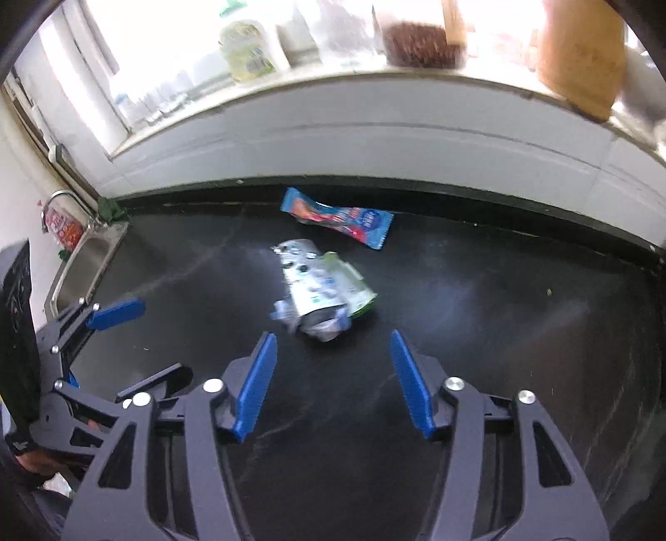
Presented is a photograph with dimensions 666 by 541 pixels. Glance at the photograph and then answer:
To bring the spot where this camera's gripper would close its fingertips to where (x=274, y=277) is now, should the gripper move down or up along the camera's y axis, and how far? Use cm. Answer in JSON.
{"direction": "up", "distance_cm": 3.2}

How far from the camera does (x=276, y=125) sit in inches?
10.21

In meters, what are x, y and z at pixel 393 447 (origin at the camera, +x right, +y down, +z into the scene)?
(0.051, 0.152, 0.181)

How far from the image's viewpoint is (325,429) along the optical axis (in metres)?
0.202

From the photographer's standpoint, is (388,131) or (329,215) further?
(329,215)

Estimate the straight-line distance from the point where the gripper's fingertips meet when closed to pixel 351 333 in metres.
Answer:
0.119

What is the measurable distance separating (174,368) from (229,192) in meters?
0.326

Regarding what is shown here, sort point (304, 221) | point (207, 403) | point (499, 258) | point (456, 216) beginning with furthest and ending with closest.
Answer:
point (304, 221) → point (456, 216) → point (499, 258) → point (207, 403)

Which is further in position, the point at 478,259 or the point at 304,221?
the point at 304,221

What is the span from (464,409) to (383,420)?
160mm

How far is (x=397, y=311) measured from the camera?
0.806 feet

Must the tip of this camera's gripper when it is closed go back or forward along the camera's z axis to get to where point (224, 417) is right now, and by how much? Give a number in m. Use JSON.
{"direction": "back", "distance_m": 0.065}

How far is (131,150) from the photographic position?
351 millimetres

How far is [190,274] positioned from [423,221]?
33.4 centimetres

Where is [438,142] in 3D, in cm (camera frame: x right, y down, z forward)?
(10.5, -13.2, 21.8)

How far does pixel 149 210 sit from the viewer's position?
1.643 feet

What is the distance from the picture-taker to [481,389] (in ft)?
0.611

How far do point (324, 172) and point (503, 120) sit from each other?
0.222 m

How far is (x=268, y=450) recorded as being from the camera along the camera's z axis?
19.9 cm

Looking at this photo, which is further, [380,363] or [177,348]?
[177,348]

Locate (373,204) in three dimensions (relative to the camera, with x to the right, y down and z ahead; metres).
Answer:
(0.049, -0.085, 0.307)

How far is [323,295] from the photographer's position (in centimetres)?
22.3

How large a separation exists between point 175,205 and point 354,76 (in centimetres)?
45.6

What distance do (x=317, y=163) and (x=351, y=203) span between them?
0.220 feet

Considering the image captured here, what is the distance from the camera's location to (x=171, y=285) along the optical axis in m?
0.340

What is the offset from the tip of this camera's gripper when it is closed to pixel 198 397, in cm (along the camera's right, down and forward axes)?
(-4.4, 0.3, -6.3)

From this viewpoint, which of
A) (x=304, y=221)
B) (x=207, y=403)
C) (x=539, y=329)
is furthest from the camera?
(x=304, y=221)
